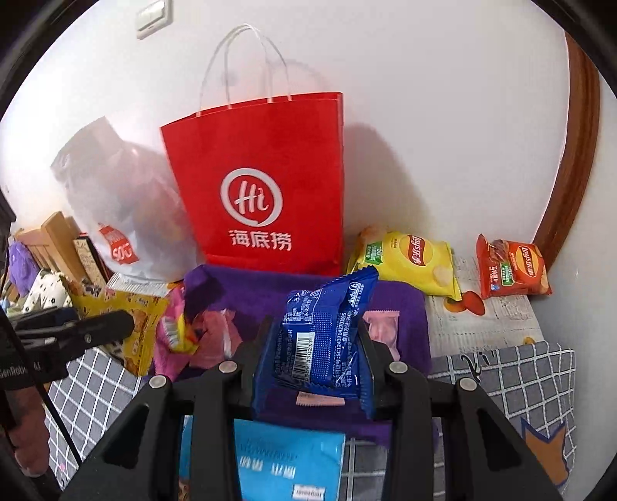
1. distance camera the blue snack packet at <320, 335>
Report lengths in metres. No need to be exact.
about 0.10 m
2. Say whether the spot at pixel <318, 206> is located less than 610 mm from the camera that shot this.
yes
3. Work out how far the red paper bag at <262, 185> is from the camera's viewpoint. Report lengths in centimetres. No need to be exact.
about 27 cm
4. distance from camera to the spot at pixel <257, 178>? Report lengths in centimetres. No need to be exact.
about 26 cm
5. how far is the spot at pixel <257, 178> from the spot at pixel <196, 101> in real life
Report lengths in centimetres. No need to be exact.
about 22 cm
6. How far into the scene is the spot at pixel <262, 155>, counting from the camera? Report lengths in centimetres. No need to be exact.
about 24 cm
